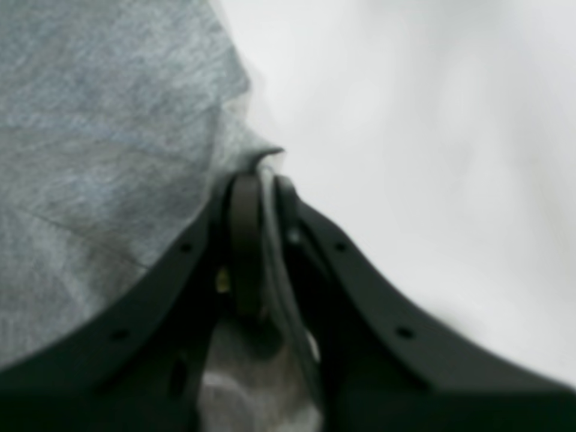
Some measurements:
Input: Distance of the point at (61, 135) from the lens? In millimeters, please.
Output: 127 mm.
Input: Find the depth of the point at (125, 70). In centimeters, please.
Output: 12.4 cm or so.
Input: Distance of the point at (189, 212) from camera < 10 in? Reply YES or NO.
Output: YES
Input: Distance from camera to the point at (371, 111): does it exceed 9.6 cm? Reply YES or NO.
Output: YES
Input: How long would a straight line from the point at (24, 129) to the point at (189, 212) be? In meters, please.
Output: approx 0.082 m
